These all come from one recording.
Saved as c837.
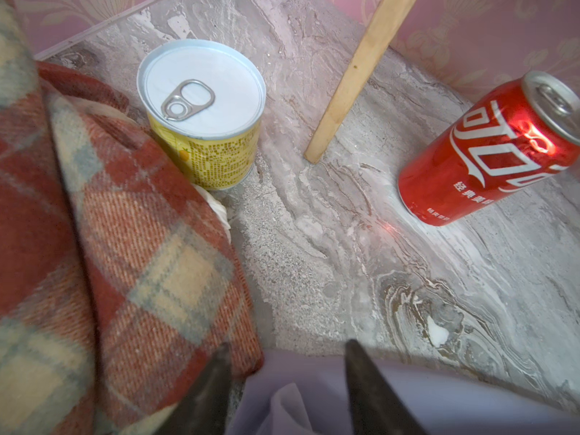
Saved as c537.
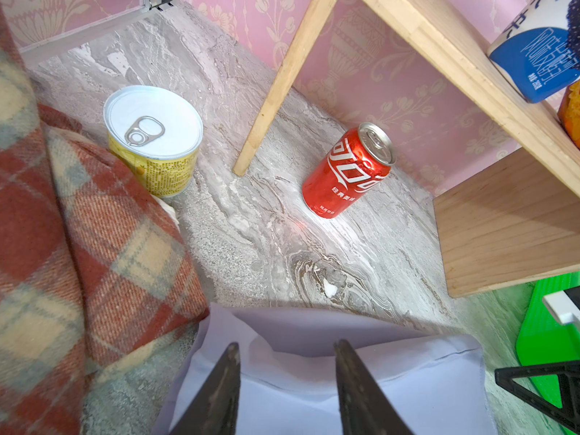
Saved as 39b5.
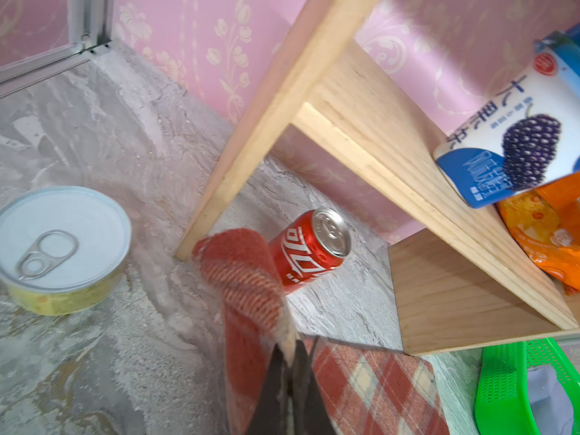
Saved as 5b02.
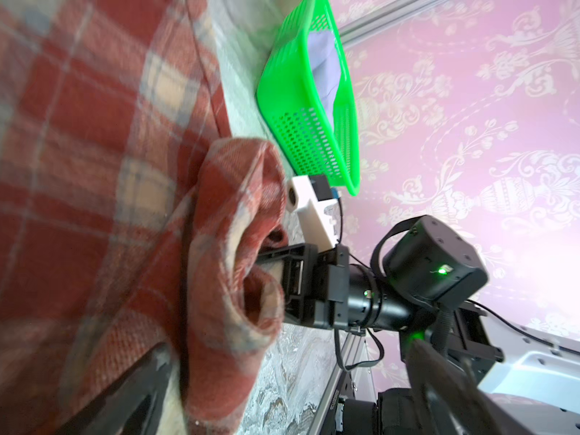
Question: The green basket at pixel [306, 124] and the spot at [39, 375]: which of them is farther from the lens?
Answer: the green basket at pixel [306, 124]

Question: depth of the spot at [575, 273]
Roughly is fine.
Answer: 53 cm

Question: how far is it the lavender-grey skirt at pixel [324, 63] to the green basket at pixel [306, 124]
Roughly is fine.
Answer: 12 cm

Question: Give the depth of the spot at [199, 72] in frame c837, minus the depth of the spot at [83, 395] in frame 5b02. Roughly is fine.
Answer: 4 cm

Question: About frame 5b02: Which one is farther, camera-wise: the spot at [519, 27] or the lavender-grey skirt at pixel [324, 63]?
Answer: the spot at [519, 27]

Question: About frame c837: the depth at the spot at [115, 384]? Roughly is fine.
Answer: 12 cm

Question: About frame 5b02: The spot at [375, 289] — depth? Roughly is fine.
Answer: 24 cm

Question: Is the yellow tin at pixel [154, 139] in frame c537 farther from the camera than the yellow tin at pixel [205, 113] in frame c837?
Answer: yes

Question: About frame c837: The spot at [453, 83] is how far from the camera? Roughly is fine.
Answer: 35 cm

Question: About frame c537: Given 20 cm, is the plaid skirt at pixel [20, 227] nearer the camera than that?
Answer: yes

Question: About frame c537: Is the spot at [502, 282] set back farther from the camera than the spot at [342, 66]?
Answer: no

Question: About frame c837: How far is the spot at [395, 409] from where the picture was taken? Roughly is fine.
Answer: 6 cm

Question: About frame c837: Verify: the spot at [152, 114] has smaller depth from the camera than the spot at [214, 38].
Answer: yes

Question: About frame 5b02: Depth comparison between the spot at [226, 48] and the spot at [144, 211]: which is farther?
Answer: the spot at [226, 48]

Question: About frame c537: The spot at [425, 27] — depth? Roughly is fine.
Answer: 15 cm

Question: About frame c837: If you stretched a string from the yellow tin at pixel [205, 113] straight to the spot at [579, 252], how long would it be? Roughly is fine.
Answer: 42 cm

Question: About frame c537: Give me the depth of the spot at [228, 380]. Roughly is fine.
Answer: 8 cm

